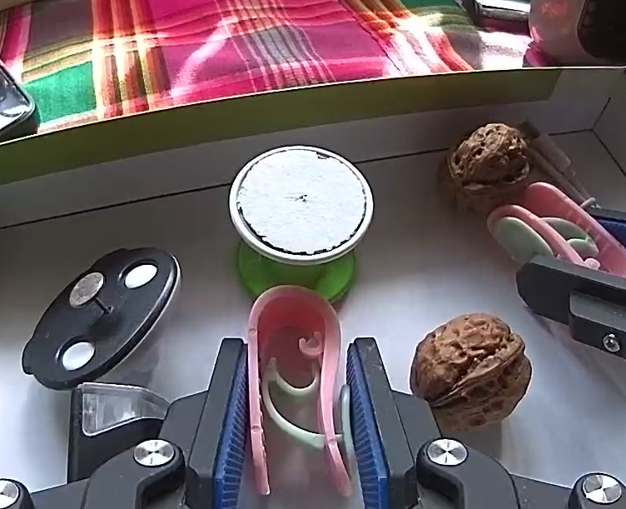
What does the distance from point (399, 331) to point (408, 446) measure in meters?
0.059

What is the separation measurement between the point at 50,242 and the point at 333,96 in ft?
0.322

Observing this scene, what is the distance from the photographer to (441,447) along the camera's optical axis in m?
0.082

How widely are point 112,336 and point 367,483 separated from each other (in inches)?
2.50

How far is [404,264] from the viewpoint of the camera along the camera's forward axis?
152mm

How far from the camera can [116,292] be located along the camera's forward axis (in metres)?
0.118

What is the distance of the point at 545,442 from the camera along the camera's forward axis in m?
0.125

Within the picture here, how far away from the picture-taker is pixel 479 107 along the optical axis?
0.163m

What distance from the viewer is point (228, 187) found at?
0.526 ft

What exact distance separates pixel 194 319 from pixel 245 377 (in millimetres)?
35

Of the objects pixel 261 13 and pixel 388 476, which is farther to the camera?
pixel 261 13

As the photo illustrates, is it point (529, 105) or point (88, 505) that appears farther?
point (529, 105)

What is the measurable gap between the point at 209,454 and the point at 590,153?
0.182 m

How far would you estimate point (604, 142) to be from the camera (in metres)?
0.187

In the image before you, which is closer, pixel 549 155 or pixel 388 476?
pixel 388 476

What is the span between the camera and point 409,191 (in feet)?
0.546

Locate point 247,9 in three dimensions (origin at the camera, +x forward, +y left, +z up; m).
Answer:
(0.228, 0.031, 0.119)

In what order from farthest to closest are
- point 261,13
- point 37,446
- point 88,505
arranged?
1. point 261,13
2. point 37,446
3. point 88,505

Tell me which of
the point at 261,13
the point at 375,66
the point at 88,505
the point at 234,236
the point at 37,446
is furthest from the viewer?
the point at 261,13

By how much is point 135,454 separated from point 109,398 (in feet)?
0.077

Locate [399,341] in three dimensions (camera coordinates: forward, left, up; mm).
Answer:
(139, -24, -24)

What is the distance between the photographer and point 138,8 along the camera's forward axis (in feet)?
0.754

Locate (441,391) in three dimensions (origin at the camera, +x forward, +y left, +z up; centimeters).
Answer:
(11.2, -2.9, -3.1)
